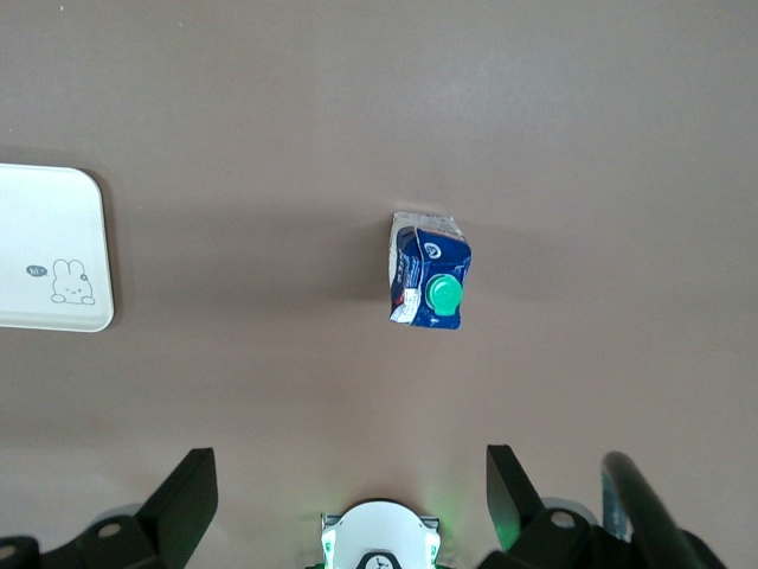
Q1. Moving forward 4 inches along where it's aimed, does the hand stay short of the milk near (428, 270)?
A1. yes

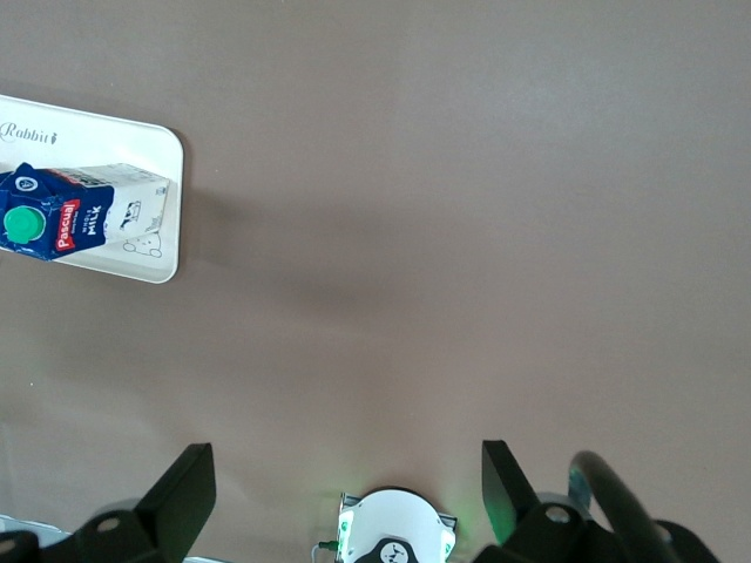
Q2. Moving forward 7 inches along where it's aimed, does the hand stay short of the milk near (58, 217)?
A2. yes

